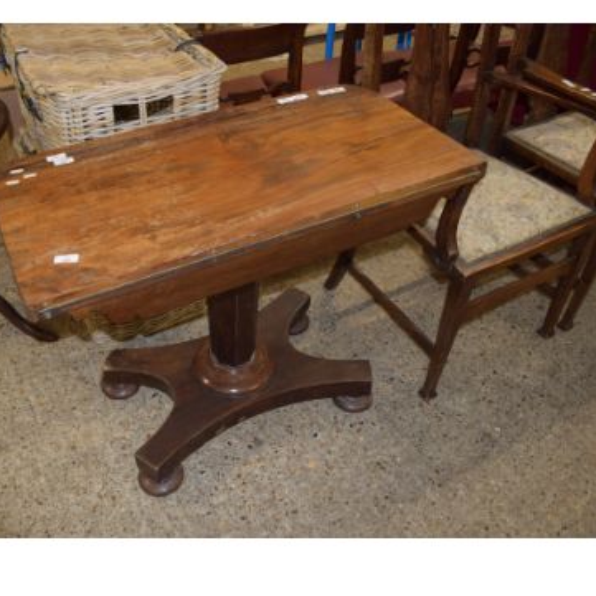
(1) What's the real length of the table apron near (256, 263), longest dimension? Answer in cm.
Solution: 75
(2) How far is the bun foot near (162, 482) from me, looking through this camera? Answer in cm.
Solution: 189
(3) Need to know how long the bun foot near (162, 482) is before moving on. Answer in cm.
Solution: 10
